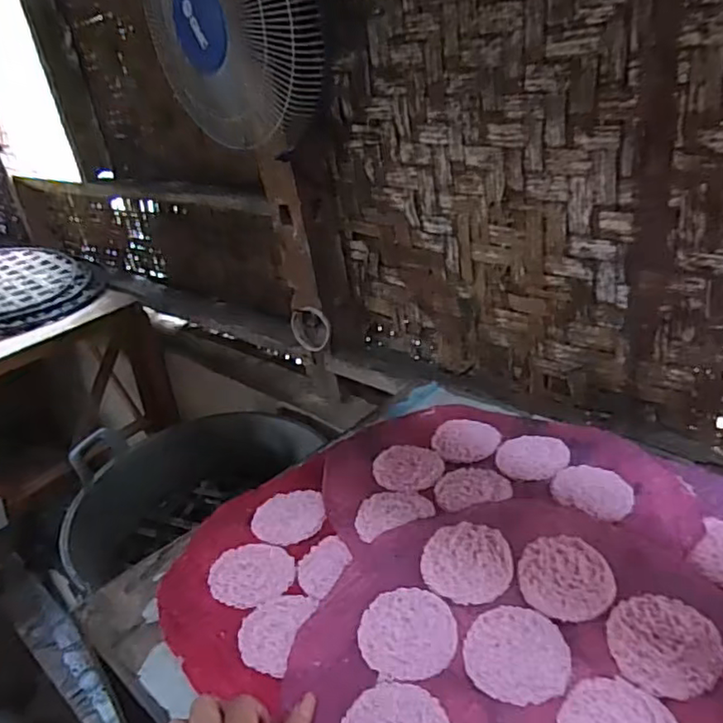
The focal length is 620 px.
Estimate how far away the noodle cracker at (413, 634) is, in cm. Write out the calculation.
Opposite edges: (356, 634), (458, 634)
True span ≈ 8.2 cm
Span in the image = 458 - 356 = 102 px
Depth = focal length · true span / span in the image = 620 · 8.2 / 102 = 49.8 cm
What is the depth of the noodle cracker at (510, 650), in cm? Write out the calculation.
Opposite edges: (462, 654), (571, 655)
True span ≈ 8.4 cm
Span in the image = √((571 - 462)² + (655 - 654)²) = 109 px
Depth = focal length · true span / span in the image = 620 · 8.4 / 109 = 47.8 cm
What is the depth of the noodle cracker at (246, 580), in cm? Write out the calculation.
Opposite edges: (207, 577), (294, 577)
True span ≈ 8.4 cm
Span in the image = 294 - 207 = 87 px
Depth = focal length · true span / span in the image = 620 · 8.4 / 87 = 59.9 cm
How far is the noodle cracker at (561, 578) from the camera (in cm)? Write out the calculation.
Opposite edges: (518, 578), (615, 578)
True span ≈ 8.3 cm
Span in the image = 615 - 518 = 97 px
Depth = focal length · true span / span in the image = 620 · 8.3 / 97 = 53.1 cm
